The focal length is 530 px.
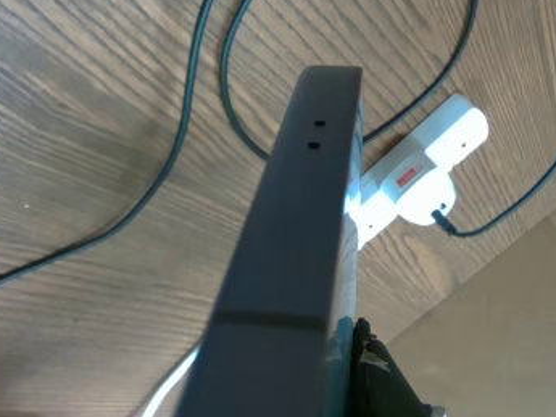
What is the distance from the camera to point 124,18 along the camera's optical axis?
26.2 cm

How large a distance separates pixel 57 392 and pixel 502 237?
0.57 meters

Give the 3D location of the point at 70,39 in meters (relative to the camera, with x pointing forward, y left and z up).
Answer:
(0.258, 0.101, 0.083)

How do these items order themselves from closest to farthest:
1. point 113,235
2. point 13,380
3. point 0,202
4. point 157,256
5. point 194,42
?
point 194,42
point 0,202
point 113,235
point 157,256
point 13,380

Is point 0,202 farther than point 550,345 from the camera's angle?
No

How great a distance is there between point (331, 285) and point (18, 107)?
254mm

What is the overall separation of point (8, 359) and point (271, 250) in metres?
0.41

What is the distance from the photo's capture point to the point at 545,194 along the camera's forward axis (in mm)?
675

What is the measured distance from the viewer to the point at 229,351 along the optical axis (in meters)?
0.06

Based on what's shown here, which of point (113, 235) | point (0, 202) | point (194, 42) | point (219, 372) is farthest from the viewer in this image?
point (113, 235)

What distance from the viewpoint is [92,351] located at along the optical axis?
1.517ft

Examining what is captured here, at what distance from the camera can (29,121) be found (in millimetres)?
281

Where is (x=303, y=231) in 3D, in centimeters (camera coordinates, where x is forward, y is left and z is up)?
(7.8, -0.4, -0.3)

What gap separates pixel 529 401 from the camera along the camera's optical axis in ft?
2.22

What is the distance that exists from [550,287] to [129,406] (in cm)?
55.8

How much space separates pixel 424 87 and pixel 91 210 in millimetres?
261

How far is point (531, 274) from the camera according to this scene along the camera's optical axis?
2.380ft

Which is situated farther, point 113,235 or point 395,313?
point 395,313

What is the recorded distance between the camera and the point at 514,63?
1.427 ft

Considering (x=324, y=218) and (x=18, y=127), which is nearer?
(x=324, y=218)

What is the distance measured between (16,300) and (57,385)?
136mm

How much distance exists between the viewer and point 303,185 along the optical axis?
0.285 ft

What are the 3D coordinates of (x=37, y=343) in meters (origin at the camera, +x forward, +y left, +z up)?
(0.420, 0.184, -0.104)
